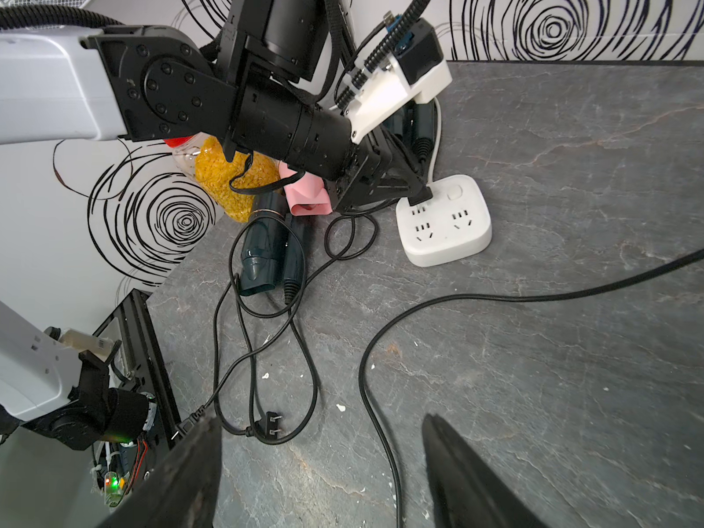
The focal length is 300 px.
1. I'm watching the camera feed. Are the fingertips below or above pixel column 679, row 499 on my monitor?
above
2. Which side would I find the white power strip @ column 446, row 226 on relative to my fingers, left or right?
right
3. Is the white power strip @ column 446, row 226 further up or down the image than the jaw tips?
up
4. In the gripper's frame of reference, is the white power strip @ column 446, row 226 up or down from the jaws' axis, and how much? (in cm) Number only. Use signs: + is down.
2.8
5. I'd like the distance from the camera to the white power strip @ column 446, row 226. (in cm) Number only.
33.6
